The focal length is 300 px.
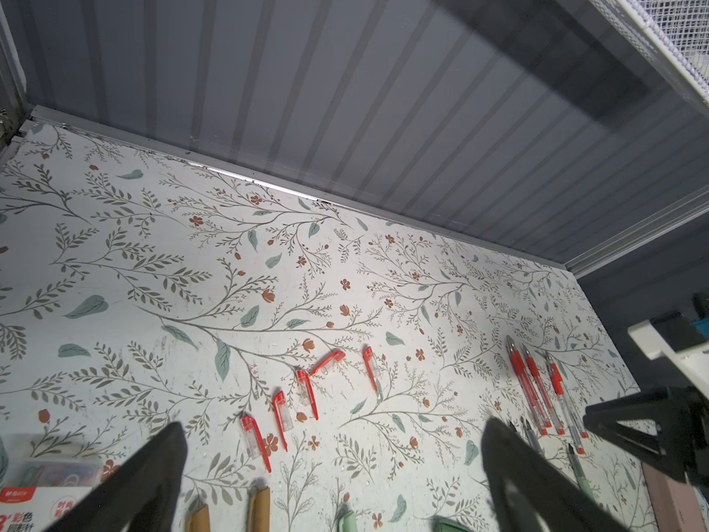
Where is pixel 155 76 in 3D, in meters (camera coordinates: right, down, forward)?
(-0.248, -0.221, 0.352)

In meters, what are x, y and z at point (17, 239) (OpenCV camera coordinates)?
(-0.317, -0.024, 0.255)

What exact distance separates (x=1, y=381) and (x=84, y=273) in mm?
98

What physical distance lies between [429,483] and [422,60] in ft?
1.579

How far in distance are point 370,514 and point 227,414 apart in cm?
16.9

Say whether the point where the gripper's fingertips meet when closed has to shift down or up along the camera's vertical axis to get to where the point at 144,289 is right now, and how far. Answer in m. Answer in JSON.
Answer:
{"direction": "up", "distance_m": 0.027}

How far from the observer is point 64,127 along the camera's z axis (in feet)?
1.116

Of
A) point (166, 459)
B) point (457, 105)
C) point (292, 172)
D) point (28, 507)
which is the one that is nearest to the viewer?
point (166, 459)

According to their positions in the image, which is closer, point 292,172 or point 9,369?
point 9,369

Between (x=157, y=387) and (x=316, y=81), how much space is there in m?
0.379

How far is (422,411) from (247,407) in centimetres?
22.0

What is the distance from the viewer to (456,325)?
0.507 metres

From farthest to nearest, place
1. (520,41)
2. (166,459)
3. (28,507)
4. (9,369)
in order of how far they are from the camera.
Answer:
(520,41), (9,369), (28,507), (166,459)

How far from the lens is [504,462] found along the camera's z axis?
0.281 feet

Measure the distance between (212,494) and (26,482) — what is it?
4.86 inches

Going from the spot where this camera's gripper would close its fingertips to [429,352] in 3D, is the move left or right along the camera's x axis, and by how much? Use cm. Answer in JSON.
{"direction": "right", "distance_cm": 11.5}

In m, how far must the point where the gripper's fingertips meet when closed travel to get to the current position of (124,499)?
0.055

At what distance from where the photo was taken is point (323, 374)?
0.345 m

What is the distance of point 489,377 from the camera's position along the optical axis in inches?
19.00

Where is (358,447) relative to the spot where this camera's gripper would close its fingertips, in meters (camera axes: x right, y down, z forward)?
(0.011, 0.134, 0.229)

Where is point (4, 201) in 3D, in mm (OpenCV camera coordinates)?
(-342, -59, 264)

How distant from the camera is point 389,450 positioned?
34.1 centimetres

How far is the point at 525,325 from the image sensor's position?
0.607 metres

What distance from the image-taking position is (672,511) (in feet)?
1.635

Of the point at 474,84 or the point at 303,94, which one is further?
the point at 474,84

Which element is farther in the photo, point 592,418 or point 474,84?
point 474,84

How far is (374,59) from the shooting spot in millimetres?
382
